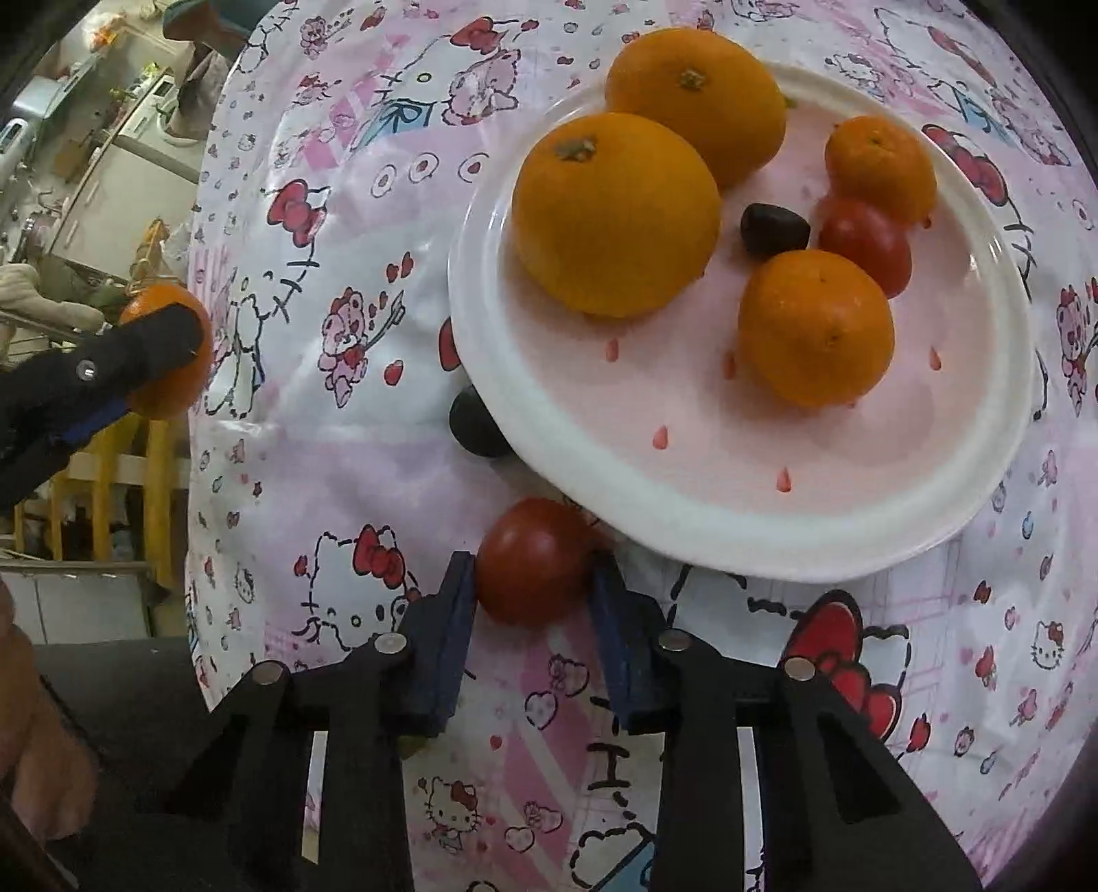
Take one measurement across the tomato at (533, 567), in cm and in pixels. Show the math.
True size ~ 3.7 cm
Edges: (518, 625), (552, 501)
Size in the image = sqrt((552 - 518)**2 + (625 - 501)**2) = 129 px
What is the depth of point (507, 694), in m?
0.125
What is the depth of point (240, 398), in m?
0.171
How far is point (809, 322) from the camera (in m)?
0.080
